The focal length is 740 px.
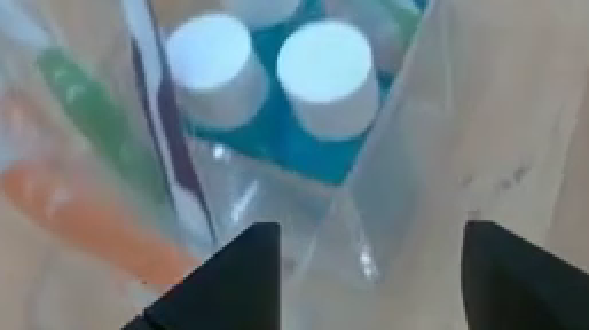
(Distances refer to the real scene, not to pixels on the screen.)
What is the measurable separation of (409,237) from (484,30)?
85 millimetres

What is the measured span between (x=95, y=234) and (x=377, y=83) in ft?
0.241

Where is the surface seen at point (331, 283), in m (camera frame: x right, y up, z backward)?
(0.012, -0.038, -0.245)

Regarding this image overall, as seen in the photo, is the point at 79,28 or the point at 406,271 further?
the point at 79,28

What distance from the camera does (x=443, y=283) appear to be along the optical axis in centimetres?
23.7

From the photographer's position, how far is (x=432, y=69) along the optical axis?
0.271m

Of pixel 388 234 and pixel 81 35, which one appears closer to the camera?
pixel 388 234

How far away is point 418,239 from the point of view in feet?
0.805

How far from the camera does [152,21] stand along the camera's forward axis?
16.6cm

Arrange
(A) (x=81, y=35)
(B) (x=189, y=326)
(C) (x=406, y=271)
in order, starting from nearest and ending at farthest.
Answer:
(B) (x=189, y=326)
(C) (x=406, y=271)
(A) (x=81, y=35)

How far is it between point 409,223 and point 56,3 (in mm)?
188

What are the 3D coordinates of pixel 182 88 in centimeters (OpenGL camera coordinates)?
(-2.6, 1.8, -17.5)

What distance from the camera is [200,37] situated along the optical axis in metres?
0.179

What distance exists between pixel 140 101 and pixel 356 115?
0.051 m

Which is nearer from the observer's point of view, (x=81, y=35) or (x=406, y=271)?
(x=406, y=271)

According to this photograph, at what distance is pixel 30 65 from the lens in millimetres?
172

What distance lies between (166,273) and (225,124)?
0.039 metres

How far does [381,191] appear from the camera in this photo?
0.256 meters

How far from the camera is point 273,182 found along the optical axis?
0.601 feet

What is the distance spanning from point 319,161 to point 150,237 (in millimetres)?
45

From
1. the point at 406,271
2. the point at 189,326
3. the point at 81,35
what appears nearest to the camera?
the point at 189,326

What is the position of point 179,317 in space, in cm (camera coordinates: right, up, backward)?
(-1.1, -1.5, -7.5)

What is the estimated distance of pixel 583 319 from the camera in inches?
2.90
